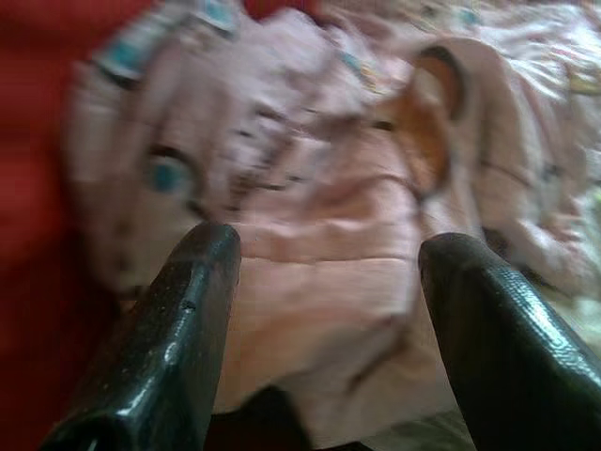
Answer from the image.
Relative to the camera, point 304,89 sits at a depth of 378 millimeters.
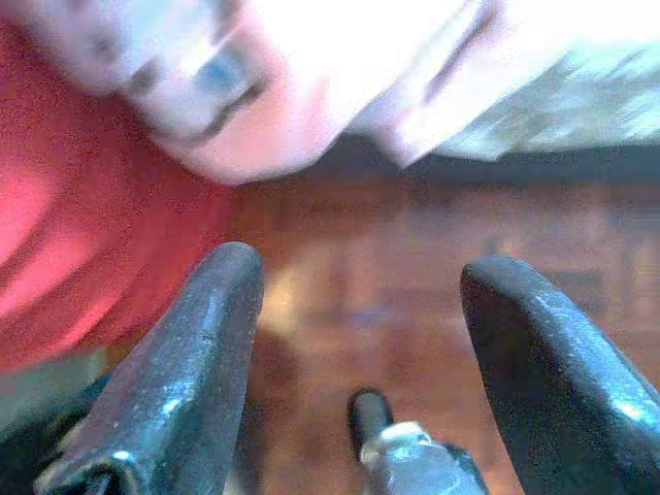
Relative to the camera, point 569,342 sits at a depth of 63 millimeters.
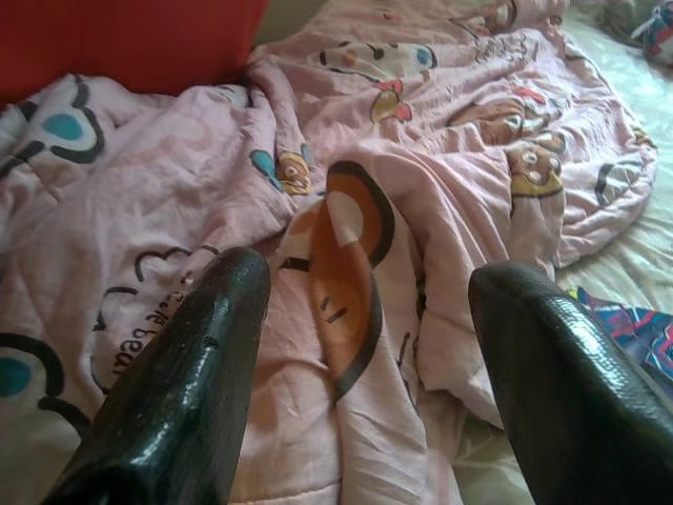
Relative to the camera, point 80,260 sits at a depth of 283 millimeters.
